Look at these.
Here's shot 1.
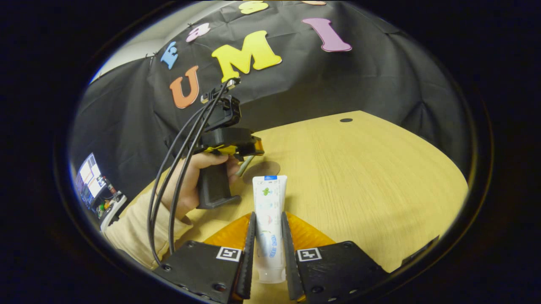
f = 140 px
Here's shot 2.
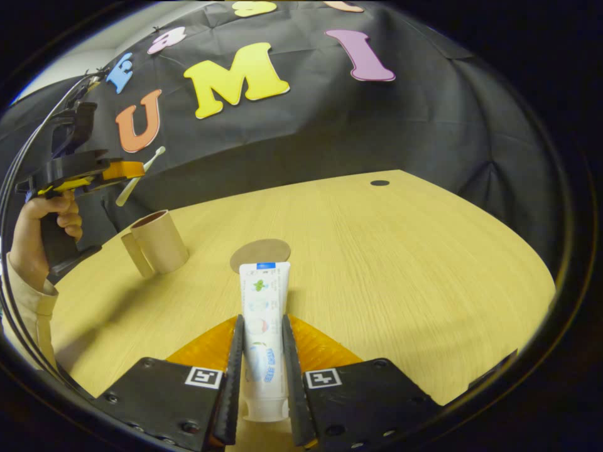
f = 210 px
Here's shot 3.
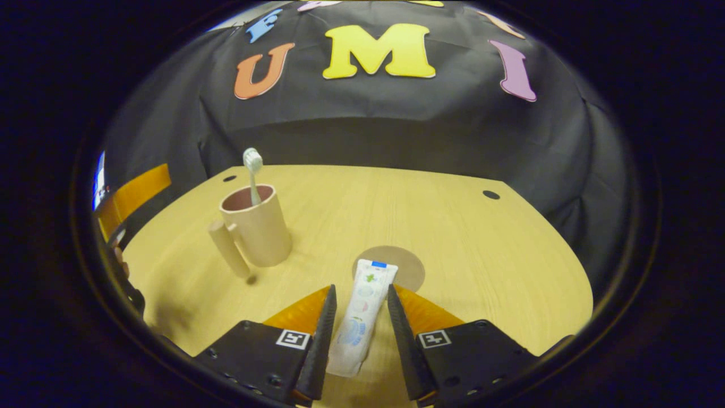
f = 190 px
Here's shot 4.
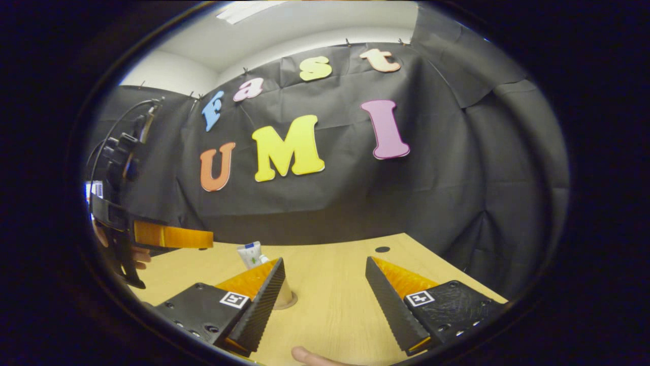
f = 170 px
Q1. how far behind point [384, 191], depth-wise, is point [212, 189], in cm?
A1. 16.8 centimeters

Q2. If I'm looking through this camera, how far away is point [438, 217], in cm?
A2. 55.5 centimeters

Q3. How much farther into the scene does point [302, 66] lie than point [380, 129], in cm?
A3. 15.1 centimeters

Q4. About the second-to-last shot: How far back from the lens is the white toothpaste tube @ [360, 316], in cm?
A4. 13.5 centimeters

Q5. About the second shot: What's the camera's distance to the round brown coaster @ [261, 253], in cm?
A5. 29.2 centimeters

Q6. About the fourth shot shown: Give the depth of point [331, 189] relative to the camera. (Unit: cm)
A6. 66.2 centimeters

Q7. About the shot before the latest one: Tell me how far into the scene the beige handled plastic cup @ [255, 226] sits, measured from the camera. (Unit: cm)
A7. 17.7 centimeters

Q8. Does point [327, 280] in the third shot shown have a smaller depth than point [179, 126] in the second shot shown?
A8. yes

